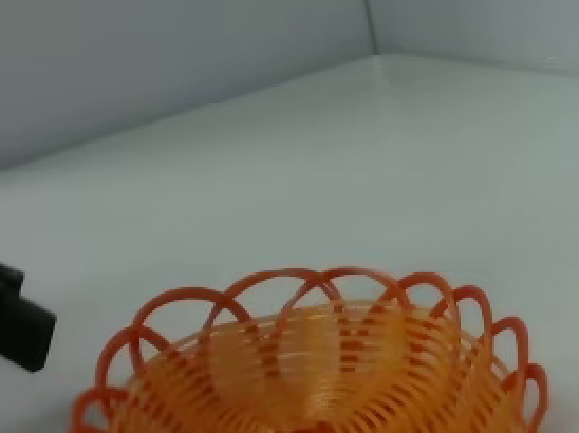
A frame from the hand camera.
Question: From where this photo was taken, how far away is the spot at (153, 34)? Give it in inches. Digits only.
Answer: 35.3

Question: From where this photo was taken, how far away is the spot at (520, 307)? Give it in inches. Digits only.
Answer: 18.6

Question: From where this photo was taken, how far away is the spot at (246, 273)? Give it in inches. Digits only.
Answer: 22.5

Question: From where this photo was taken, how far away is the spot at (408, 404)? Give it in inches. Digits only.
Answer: 15.6

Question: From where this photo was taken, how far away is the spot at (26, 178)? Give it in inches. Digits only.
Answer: 32.6

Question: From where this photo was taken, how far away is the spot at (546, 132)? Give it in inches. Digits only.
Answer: 26.8

